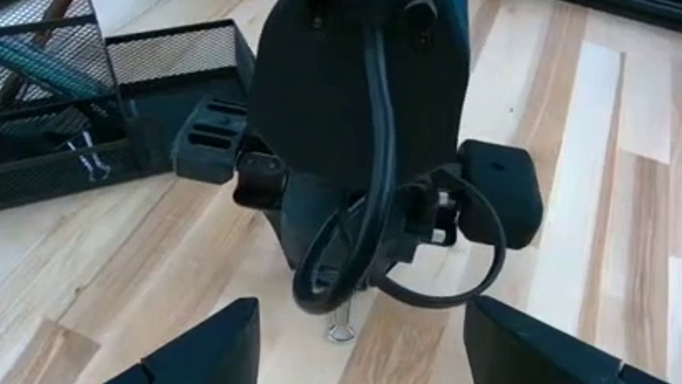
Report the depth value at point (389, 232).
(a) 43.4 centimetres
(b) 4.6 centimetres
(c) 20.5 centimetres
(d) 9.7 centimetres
(c)
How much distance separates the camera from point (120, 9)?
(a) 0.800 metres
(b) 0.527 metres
(b)
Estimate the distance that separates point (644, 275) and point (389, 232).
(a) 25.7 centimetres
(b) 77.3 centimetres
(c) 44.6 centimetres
(a)
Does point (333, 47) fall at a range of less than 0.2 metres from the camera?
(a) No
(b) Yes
(b)
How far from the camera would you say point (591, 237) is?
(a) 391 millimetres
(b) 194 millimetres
(a)
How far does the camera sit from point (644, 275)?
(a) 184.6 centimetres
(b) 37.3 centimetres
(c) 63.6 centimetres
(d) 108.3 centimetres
(b)
